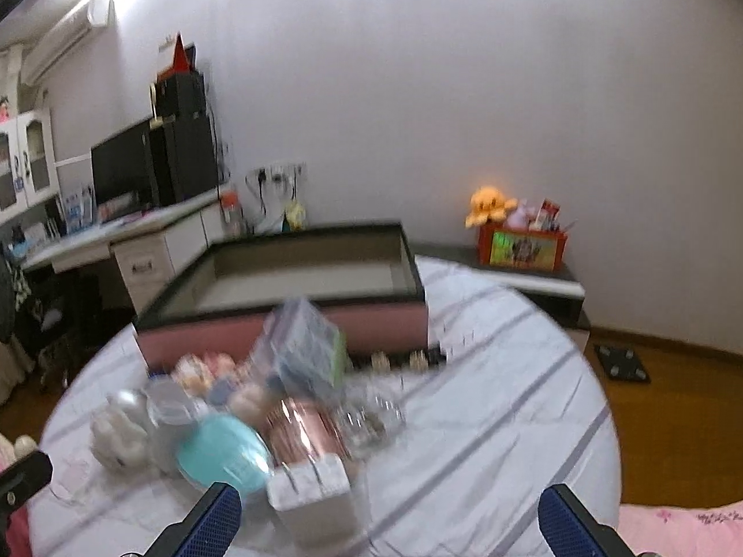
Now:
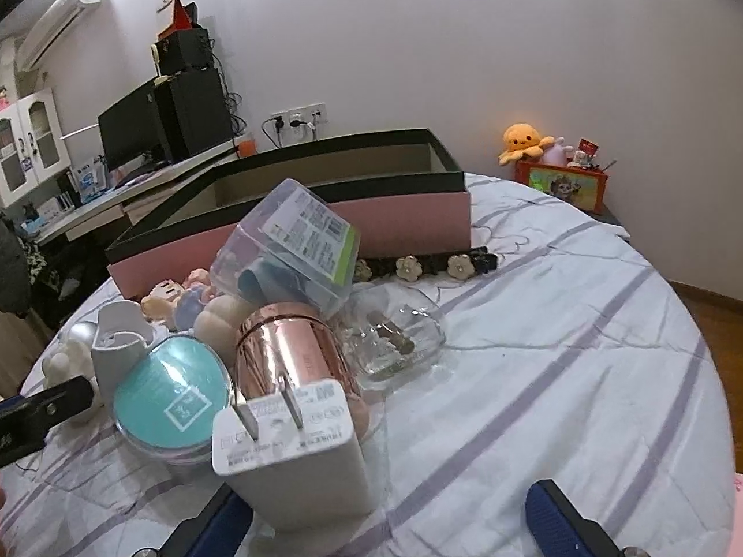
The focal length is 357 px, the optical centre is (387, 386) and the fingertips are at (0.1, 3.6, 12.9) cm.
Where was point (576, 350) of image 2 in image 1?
[496, 426]
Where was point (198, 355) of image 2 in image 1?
[240, 429]
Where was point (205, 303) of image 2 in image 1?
[235, 387]
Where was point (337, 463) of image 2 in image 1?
[340, 503]
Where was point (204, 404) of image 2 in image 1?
[250, 463]
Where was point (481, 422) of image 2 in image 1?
[427, 475]
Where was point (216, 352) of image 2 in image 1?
[253, 428]
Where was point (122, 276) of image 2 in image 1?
[150, 348]
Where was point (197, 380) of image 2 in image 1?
[242, 446]
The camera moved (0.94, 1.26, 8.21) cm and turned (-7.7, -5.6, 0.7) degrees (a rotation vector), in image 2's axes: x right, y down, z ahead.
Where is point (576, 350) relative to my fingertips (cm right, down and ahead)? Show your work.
Match in image 1: (496, 426)
Lens distortion: too large to triangulate
Depth ≈ 15.3 cm
Right of the camera ≈ 9.0 cm
Down from the camera ≈ -1.7 cm
Offset = (right, down, depth) − fingertips = (9.0, -1.7, 15.3) − (0.1, 3.6, 12.9) = (8.9, -5.3, 2.4) cm
Would the fingertips close on that exact spot? no
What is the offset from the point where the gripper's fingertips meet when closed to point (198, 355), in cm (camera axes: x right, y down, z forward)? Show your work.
Match in image 1: (240, 429)
Lens distortion: too large to triangulate
Depth ≈ 13.5 cm
Right of the camera ≈ -7.9 cm
Down from the camera ≈ -1.3 cm
Offset = (right, down, depth) − fingertips = (-7.9, -1.3, 13.5) − (0.1, 3.6, 12.9) = (-8.0, -4.9, 0.6) cm
Would the fingertips close on that exact spot? no
